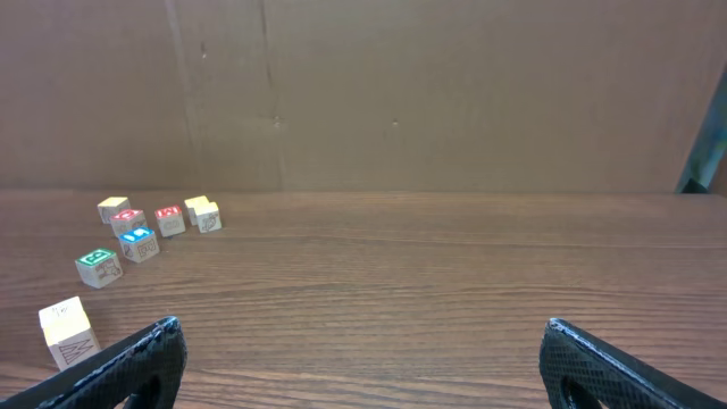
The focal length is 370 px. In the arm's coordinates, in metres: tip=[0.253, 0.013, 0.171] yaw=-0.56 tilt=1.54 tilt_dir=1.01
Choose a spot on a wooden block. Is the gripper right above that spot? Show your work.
Wooden block: pixel (99, 266)
Going straight down, the gripper lands: below the picture
Offset right in the picture: about -0.291 m
Offset up in the picture: about 0.257 m
Picture right, in the arm's axes = (cos(yaw), sin(yaw)) = (cos(-0.56), sin(-0.56)) = (0.847, -0.531)
Picture up, in the arm's axes = (-sin(yaw), cos(yaw)) = (0.531, 0.847)
Move = offset right * picture right + offset up * picture up = -0.291 * (0.847, -0.531) + 0.257 * (0.531, 0.847) = (-0.110, 0.372) m
Goal = tip + move = (0.253, 0.013) + (-0.110, 0.372) = (0.143, 0.385) m
Distance to move = sqrt((-0.110)^2 + 0.372^2) = 0.388 m
Lined up (within 0.02 m)? 0.388 >= 0.02, so no
